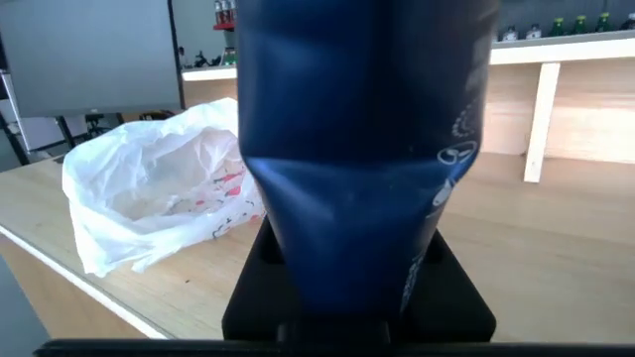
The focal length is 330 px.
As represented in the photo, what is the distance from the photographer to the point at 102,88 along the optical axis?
0.802m

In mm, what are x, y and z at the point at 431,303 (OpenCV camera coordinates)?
(24, 27, 69)

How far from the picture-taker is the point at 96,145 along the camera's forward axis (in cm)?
40.8

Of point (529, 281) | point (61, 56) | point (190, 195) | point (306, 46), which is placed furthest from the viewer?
point (61, 56)

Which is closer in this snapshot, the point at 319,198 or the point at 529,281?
the point at 319,198

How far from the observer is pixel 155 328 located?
284 millimetres

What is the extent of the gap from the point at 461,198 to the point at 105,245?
0.451 metres

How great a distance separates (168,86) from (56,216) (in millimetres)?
344

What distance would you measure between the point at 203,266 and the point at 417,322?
330 mm

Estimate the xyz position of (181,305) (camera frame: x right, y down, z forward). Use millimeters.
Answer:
(-129, 122, 308)

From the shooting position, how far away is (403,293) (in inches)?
2.61

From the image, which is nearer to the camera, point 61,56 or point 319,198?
point 319,198

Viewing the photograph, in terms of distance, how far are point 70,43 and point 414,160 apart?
104.3 centimetres

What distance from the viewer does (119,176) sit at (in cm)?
45.6

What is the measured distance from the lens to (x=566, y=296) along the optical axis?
29.4 centimetres

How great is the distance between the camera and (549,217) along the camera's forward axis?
1.315ft

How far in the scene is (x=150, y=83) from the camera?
0.732 m

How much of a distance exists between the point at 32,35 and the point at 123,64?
33.6 cm

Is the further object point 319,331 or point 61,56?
point 61,56

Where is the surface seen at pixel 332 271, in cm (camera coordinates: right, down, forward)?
(0.3, 1.8, 6.1)

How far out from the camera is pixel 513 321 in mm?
273

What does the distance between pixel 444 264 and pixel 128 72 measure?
0.866 m

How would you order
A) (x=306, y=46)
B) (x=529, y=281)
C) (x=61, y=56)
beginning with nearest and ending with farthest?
(x=306, y=46), (x=529, y=281), (x=61, y=56)
